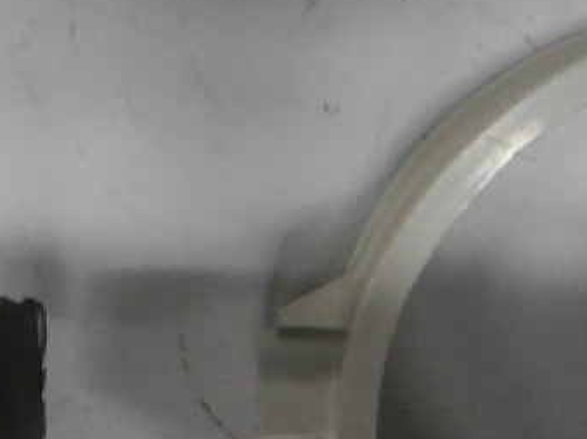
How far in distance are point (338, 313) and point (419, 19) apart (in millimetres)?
48

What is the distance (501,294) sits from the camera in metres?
0.142

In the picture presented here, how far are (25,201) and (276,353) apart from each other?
0.149ft

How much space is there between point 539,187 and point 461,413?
41 millimetres

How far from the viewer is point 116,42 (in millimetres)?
129

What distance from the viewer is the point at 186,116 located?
13.2cm

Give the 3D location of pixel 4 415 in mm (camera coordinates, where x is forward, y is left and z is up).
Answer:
(99, 32, -22)

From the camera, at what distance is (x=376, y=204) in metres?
0.138

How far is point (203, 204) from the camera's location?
136mm

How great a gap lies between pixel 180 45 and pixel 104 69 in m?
0.012

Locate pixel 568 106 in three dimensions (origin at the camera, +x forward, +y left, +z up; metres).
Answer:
(0.119, -0.039, 0.016)

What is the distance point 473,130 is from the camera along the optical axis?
0.122m

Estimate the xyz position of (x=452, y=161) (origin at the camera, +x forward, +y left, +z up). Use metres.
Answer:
(0.119, -0.023, 0.008)

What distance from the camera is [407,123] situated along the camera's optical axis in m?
0.135

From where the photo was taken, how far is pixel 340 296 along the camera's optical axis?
132mm

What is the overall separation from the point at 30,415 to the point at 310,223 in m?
0.052

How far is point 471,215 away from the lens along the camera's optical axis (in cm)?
13.9
